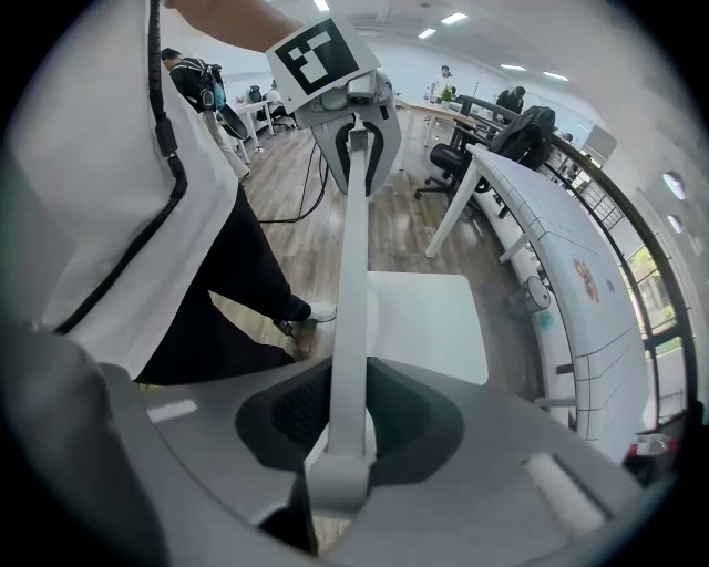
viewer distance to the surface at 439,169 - 6.2 ft.
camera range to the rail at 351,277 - 0.4 ft.
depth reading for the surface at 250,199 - 4.9 ft.
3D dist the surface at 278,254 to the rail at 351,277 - 3.9 ft.
